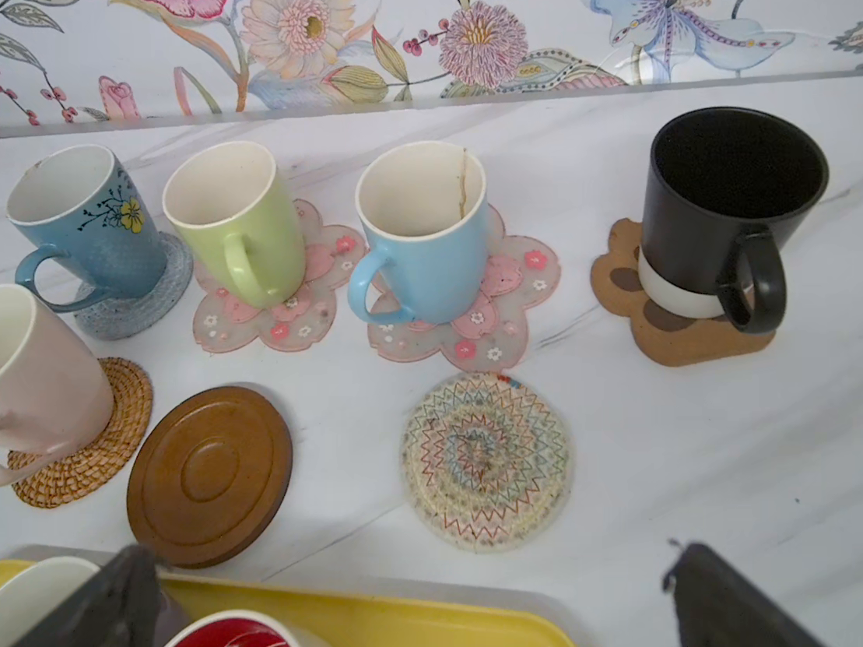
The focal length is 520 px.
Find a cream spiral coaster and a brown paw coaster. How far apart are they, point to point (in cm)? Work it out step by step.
Cream spiral coaster: pixel (485, 462), depth ≈ 32.1 cm
Brown paw coaster: pixel (676, 339), depth ≈ 34.8 cm
Gap across the image ≈ 14.8 cm
Depth gap = 34.8 - 32.1 = 2.7 cm
Total distance = sqrt(gap across the image^2 + depth gap^2) = sqrt(14.8^2 + 2.7^2) = 15.0 cm
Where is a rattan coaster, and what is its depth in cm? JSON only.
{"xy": [103, 458], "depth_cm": 36.8}
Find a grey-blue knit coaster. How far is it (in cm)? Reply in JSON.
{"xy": [134, 315], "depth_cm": 44.1}
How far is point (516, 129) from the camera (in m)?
0.51
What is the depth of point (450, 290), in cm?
34.9
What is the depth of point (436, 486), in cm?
31.9
